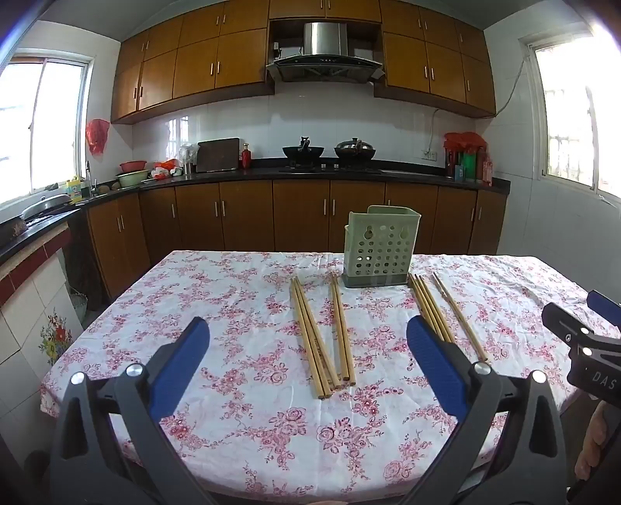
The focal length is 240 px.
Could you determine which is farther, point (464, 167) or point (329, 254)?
point (464, 167)

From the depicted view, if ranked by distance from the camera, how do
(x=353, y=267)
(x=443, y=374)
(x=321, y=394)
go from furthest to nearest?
(x=353, y=267) → (x=321, y=394) → (x=443, y=374)

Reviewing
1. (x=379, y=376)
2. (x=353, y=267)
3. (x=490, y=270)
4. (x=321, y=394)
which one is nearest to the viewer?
(x=321, y=394)

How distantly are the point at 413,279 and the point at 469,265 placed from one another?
234 millimetres

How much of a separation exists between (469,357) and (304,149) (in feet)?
5.299

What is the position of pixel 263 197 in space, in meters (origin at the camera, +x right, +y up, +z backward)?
(-0.314, 0.386, -1.582)

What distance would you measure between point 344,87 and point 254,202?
4.427 feet

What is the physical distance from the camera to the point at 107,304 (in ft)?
4.077

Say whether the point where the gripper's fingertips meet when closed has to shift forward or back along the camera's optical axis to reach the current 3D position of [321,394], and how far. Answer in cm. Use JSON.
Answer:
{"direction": "forward", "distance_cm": 9.5}

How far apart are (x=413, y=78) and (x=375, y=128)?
62.6cm

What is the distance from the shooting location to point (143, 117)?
171.0 centimetres

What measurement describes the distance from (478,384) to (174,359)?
110 mm

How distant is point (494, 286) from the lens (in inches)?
17.17

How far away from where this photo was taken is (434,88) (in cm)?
139.7

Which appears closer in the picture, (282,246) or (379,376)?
(379,376)

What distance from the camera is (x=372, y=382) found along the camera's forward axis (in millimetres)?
244

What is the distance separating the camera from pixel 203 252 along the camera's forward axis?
60.1 centimetres

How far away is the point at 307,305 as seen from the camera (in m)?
0.388

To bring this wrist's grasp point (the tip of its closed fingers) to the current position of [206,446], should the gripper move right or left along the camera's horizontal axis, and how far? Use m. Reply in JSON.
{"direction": "left", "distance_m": 0.098}

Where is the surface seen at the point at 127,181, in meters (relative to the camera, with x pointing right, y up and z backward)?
(-1.747, 0.692, -1.726)

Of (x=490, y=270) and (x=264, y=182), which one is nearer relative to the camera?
(x=490, y=270)

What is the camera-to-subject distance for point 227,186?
1.552 metres

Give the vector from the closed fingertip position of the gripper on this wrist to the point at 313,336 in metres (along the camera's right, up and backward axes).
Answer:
(0.006, -0.081, -0.191)

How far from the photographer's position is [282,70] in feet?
4.757

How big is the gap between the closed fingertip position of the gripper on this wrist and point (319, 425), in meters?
0.149

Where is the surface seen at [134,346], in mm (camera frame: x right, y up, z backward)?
(-257, -136, -261)

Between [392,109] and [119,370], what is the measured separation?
7.918 feet
